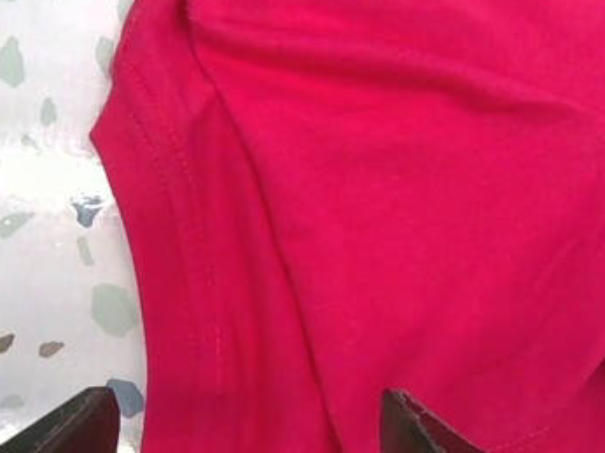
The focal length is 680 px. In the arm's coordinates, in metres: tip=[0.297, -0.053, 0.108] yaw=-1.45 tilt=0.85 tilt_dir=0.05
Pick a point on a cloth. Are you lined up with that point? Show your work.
Cloth: at (422, 179)
Where the gripper would land if it went straight down: (238, 361)
Gap right in the image ≈ 0.066 m
Gap up in the image ≈ 0.064 m
Image right, in the arm's axes = (cos(yaw), sin(yaw)) = (cos(-1.45), sin(-1.45)) = (0.121, -0.993)
Image up, in the arm's axes = (-sin(yaw), cos(yaw)) = (0.993, 0.121)
Move = gap right * image right + gap up * image up = 0.066 * (0.121, -0.993) + 0.064 * (0.993, 0.121) = (0.072, -0.058) m
New position = tip + move = (0.297, -0.053) + (0.072, -0.058) = (0.369, -0.111) m
Distance to move = sqrt(0.072^2 + (-0.058)^2) = 0.092 m
Lined up (within 0.02 m)? 0.092 >= 0.02, so no
